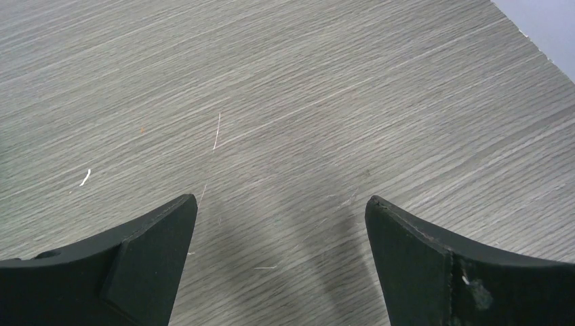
Please determine whether the point at (70, 248) is closer to the camera than the point at (560, 119). Answer yes or no.
Answer: yes
Range to the point at (61, 94)? No need to be exact.
Answer: ~9 inches
Is the point at (29, 265) less than 1.3 inches out from the lens? Answer yes or no.
Answer: no
